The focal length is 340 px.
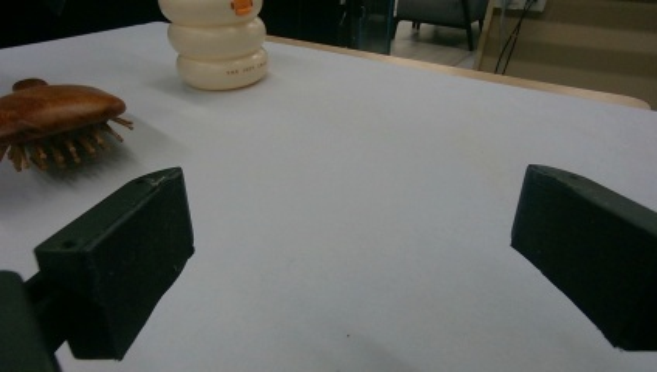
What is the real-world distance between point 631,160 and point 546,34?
49.73 inches

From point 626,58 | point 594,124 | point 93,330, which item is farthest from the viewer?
point 626,58

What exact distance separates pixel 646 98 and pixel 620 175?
49.59 inches

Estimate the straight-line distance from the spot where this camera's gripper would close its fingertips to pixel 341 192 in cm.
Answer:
10.7

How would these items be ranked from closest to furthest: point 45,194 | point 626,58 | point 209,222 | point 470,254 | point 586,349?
point 586,349 < point 470,254 < point 209,222 < point 45,194 < point 626,58

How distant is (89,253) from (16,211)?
214 millimetres

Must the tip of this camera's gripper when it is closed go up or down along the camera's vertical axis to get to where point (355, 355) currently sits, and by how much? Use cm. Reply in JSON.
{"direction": "down", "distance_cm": 6.1}

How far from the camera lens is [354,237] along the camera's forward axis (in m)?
0.186

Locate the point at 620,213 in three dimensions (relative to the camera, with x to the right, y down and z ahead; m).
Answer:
(0.058, 0.005, 0.066)

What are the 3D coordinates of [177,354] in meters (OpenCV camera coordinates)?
(-0.060, 0.067, 0.134)

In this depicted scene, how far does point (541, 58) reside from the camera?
1273 millimetres

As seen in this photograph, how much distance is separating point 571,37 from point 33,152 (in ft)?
4.985

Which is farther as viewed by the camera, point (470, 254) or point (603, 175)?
point (603, 175)

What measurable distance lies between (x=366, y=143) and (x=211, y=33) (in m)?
0.195

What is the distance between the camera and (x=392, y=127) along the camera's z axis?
29.4cm

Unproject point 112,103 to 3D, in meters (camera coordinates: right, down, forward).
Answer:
(-0.153, -0.058, 0.237)

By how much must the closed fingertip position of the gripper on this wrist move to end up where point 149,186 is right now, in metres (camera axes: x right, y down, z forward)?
(-0.050, -0.006, -0.034)

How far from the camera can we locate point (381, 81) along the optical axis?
39.1 cm

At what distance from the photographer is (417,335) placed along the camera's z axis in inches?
5.50

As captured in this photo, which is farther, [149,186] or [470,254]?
[470,254]

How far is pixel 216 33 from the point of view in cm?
33.1

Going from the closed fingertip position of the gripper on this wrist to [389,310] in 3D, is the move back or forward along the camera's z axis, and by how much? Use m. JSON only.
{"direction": "forward", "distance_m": 0.037}

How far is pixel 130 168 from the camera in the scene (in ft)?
0.801

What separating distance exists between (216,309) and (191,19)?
0.290 m

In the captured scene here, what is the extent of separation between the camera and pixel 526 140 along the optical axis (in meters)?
0.274

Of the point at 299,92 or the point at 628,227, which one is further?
the point at 299,92

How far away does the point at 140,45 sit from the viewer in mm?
529
